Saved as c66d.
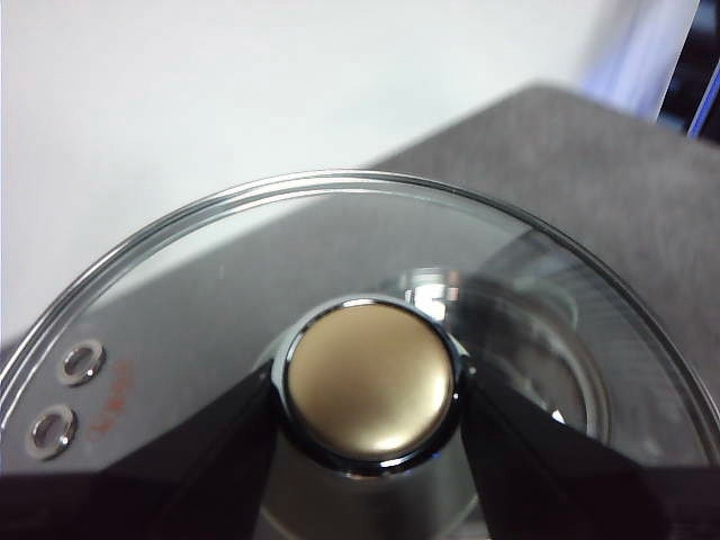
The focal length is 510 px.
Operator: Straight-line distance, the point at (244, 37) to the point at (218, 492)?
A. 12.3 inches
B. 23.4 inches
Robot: B
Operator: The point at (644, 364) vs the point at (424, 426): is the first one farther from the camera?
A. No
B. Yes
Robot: B
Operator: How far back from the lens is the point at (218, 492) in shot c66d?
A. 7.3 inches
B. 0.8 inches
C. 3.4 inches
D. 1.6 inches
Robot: C
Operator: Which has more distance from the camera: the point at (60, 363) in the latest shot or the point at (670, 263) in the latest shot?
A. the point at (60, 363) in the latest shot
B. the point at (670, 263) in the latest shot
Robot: B
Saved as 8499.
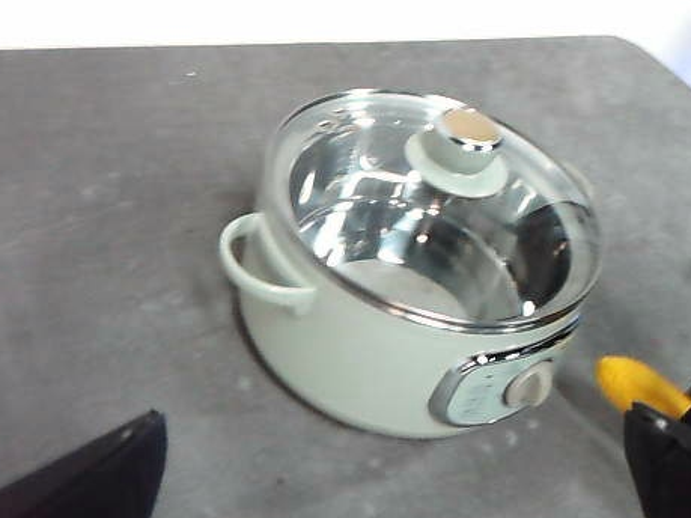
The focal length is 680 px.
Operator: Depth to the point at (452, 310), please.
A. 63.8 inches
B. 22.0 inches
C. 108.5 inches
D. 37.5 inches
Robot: B
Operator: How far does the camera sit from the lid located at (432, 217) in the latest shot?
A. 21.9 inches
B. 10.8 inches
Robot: A
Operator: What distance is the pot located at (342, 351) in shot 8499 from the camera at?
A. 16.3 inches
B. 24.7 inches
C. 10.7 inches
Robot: A
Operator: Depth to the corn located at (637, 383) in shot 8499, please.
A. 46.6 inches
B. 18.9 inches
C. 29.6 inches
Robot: B
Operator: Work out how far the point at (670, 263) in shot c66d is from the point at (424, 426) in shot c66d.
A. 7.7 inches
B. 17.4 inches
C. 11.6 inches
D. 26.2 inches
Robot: D
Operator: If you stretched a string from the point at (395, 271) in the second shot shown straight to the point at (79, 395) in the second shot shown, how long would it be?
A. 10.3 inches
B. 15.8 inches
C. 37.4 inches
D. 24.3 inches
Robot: A
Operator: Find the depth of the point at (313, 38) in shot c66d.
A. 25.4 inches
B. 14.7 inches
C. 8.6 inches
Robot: A
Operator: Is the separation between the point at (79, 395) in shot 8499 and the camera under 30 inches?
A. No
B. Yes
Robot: B
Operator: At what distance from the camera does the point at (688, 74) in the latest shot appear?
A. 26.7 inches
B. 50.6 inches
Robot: B
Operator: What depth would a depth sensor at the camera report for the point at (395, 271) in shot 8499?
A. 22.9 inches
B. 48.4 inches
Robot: A
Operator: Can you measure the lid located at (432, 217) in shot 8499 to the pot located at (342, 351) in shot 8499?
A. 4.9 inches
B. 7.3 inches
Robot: B
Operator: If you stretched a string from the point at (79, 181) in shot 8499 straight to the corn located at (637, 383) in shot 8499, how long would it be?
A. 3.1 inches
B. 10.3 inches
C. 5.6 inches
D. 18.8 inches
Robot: D
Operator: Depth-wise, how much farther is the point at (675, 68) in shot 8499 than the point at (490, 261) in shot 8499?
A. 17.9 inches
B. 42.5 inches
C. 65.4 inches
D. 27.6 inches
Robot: D
